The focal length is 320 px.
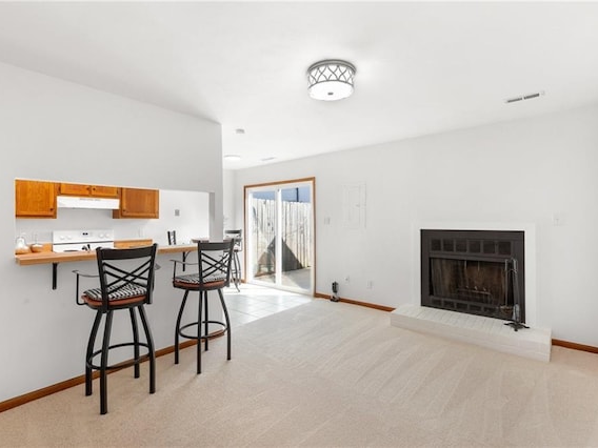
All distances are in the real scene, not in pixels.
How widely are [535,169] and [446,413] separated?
9.17 feet

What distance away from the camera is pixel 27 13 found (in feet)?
5.56

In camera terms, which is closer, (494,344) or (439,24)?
(439,24)

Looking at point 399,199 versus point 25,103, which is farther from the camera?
point 399,199

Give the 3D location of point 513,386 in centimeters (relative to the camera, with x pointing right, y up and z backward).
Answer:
(170, -130, -259)

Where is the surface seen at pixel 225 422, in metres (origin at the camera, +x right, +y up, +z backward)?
(-0.48, -1.31, -2.10)

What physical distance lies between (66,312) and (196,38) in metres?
2.33

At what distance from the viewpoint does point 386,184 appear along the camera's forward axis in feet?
15.4

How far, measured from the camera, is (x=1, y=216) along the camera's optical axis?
224 centimetres

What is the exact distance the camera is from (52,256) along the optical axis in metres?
2.36

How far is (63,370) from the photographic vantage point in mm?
2523

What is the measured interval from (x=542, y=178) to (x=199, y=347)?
3890mm

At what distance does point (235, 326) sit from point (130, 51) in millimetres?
3123

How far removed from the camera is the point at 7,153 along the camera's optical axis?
227 cm

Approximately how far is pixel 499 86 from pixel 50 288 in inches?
159

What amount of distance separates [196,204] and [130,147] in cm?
343

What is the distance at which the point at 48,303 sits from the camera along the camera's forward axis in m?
2.47

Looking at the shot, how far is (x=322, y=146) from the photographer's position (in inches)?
192

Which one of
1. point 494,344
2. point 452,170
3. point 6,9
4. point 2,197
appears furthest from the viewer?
point 452,170

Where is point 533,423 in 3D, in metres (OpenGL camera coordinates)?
(1.53, -1.30, -2.13)

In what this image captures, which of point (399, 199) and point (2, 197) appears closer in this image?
point (2, 197)

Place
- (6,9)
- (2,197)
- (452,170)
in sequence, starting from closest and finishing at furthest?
(6,9) < (2,197) < (452,170)

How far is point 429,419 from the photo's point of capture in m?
2.17
